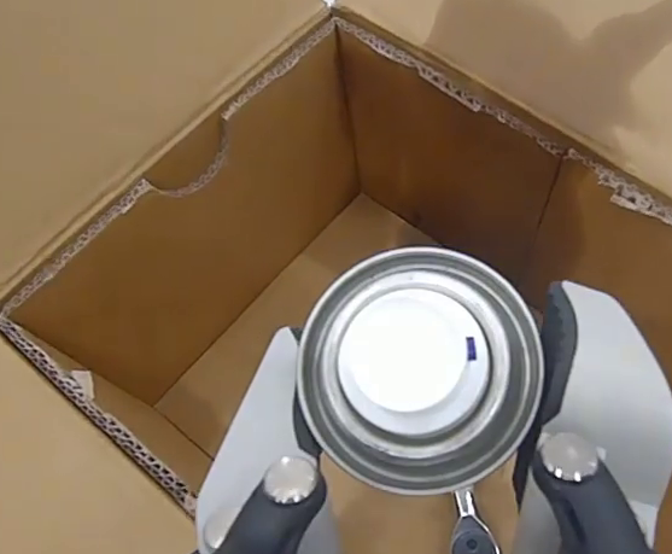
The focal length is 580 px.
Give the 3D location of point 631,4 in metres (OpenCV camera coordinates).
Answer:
(0.141, -0.131, 0.263)

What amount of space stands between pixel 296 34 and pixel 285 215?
0.120 meters

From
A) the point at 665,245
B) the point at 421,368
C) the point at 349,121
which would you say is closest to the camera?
the point at 421,368

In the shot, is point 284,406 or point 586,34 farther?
point 586,34

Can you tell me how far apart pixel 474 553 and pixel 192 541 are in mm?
176

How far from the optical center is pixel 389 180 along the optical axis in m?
0.420

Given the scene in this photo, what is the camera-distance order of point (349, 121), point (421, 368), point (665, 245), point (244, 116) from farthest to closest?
point (349, 121), point (244, 116), point (665, 245), point (421, 368)

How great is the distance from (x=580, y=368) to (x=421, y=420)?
0.090 feet

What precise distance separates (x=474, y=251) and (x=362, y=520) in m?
0.191

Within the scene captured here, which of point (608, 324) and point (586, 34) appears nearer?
point (608, 324)

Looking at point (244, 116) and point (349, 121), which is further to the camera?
point (349, 121)

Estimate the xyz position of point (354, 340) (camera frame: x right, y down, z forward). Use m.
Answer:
(0.003, 0.011, 0.094)

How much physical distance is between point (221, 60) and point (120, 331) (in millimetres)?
154

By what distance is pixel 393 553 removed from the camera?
0.342 m

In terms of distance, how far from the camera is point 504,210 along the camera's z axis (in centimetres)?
34.5

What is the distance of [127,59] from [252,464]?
0.807ft

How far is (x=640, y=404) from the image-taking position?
3.37 inches

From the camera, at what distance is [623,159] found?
0.254 m

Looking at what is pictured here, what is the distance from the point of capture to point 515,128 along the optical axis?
0.288 m

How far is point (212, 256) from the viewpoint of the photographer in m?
0.371

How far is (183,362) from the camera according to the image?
41.0 cm

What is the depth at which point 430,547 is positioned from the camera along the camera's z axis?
340 millimetres

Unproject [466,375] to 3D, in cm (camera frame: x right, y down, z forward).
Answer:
(2.0, 1.6, 8.8)
